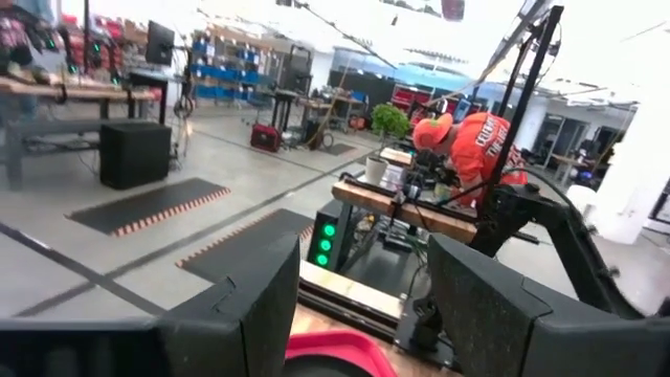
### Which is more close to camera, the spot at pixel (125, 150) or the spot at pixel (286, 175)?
the spot at pixel (125, 150)

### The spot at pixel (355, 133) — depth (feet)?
20.7 ft

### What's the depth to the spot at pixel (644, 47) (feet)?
15.1 ft

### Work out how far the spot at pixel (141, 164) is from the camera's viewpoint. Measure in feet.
10.8 ft

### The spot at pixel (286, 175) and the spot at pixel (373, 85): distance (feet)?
7.6 ft

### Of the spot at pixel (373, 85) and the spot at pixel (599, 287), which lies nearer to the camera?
the spot at pixel (599, 287)

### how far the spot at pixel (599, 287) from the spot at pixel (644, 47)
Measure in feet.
19.9 ft

